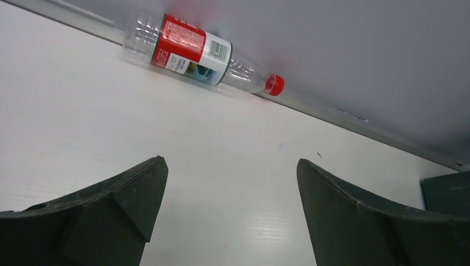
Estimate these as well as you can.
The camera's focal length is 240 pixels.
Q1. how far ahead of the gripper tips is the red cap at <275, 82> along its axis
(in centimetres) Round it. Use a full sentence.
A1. The axial distance from the jaws to the red cap at <275, 82> is 21 centimetres.

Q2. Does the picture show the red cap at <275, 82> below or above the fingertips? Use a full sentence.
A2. In the picture, the red cap at <275, 82> is above the fingertips.

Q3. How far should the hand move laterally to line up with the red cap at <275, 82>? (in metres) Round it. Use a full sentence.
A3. To be in line with the red cap at <275, 82>, the fingertips should slide 0.06 metres to the right.

